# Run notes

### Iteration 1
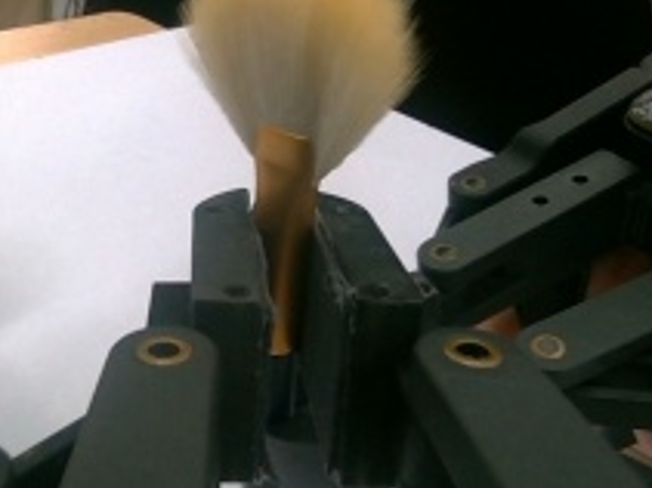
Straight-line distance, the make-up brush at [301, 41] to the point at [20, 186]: 12.0 inches.

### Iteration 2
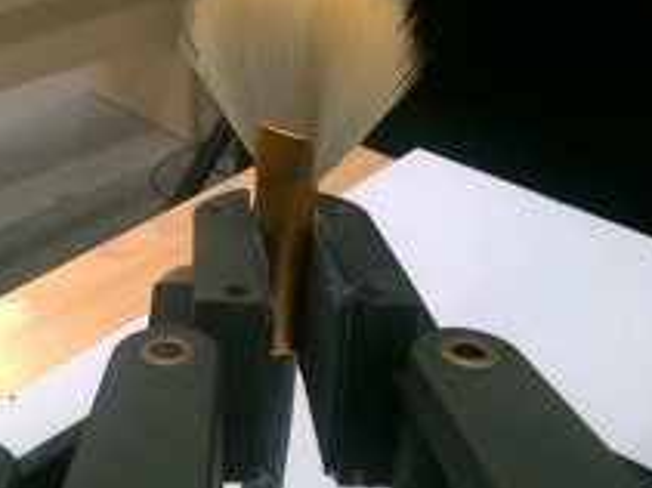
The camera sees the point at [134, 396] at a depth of 2.5 inches.
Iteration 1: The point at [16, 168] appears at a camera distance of 14.2 inches.
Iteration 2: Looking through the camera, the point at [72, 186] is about 69.6 inches away.
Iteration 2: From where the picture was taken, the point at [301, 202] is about 3.9 inches away.
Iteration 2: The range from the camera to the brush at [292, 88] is 3.8 inches.
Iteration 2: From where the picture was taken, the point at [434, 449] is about 2.8 inches away.
